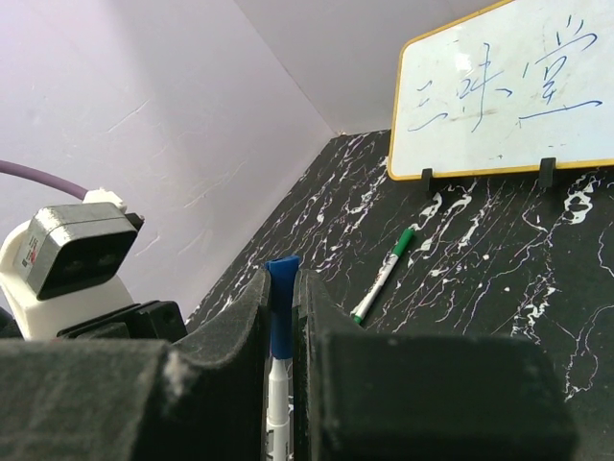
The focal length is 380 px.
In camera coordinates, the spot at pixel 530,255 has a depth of 367 mm.
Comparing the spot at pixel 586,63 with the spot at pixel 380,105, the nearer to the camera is the spot at pixel 586,63.
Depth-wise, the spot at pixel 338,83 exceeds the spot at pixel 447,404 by 729 mm.
